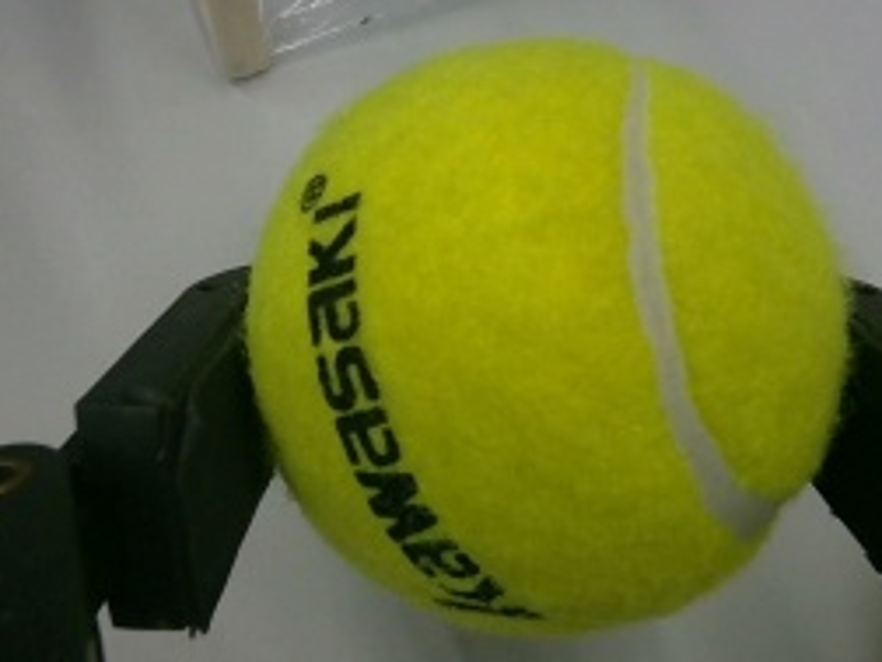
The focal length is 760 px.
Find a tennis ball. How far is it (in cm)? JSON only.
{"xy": [551, 288], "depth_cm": 5.8}
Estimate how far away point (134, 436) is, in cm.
6.5
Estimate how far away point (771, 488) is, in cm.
6.4
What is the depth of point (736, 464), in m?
0.061
